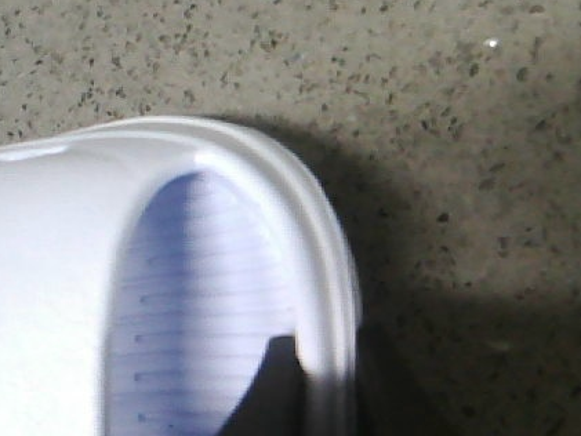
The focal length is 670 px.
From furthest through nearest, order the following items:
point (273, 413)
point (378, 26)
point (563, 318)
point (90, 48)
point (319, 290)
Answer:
point (90, 48) > point (378, 26) > point (563, 318) > point (319, 290) > point (273, 413)

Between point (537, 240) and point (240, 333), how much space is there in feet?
0.211

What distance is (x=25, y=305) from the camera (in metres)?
0.132

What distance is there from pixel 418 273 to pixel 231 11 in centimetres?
8.5

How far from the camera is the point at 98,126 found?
0.189 metres

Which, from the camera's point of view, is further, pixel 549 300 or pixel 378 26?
pixel 378 26

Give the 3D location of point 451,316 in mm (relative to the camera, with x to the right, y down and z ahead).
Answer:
(35, 21, 143)

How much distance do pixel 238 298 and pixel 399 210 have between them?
0.136ft

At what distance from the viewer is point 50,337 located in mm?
127

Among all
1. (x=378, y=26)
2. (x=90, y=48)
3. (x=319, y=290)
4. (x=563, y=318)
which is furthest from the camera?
(x=90, y=48)

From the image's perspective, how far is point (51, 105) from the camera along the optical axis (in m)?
0.197

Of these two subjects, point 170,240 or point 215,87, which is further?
point 215,87

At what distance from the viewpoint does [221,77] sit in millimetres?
176

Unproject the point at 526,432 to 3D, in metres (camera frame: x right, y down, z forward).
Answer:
(0.047, 0.043, 0.134)

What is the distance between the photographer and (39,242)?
13.6cm

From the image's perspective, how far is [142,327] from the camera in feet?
0.474

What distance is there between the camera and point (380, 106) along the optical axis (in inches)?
6.19

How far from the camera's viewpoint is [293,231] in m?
0.116

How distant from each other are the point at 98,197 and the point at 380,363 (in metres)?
0.068

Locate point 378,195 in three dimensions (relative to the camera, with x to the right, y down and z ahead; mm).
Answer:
(20, -5, 154)

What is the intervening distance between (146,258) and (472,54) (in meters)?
0.085

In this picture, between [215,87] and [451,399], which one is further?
[215,87]

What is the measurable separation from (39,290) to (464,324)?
0.085 meters
